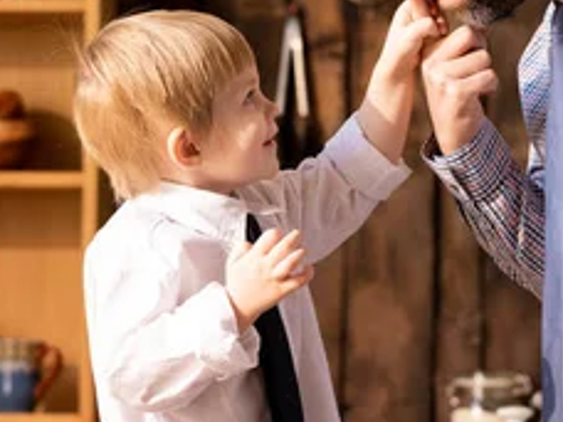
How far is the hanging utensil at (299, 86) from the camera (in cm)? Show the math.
Endpoints: (288, 8), (302, 160)
True span ~ 31.2 cm
Span in the image = sqrt((302 - 288)**2 + (160 - 8)**2) = 153 px
Focal length ~ 2200 px
Distance from the camera = focal length * true span / span in the image = 2200 * 31.2 / 153 = 448.6 cm
